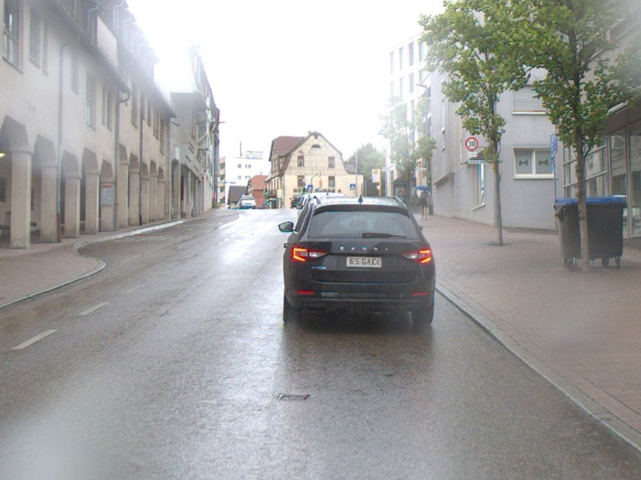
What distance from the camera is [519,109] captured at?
143ft

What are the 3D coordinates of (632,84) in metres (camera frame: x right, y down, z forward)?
(5.96, -2.83, 18.66)

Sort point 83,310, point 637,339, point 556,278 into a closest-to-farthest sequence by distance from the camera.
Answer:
point 637,339 → point 83,310 → point 556,278

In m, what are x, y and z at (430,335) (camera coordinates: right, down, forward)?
(1.19, 0.99, 10.84)

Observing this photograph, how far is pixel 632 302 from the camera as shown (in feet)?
42.1

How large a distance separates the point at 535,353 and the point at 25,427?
16.1ft

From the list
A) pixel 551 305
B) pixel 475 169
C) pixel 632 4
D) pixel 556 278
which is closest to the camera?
pixel 551 305

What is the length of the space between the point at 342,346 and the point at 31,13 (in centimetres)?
2127

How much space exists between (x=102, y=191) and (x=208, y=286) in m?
26.7

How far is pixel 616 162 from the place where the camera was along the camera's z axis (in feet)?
86.6

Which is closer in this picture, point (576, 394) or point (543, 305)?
point (576, 394)

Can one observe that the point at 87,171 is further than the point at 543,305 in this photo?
Yes

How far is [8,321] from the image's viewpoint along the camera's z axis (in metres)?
13.3

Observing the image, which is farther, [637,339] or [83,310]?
[83,310]

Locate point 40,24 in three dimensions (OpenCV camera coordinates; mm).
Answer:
(-8250, -6059, 29650)

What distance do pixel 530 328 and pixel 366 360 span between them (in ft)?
7.70

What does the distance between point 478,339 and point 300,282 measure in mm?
2012

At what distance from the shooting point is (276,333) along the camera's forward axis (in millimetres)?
11005

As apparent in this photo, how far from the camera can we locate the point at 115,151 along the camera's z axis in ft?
139

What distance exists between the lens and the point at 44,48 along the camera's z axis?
2990 centimetres

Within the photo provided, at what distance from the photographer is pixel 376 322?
420 inches

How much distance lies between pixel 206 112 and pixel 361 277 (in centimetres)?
5771

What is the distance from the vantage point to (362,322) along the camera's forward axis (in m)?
10.6
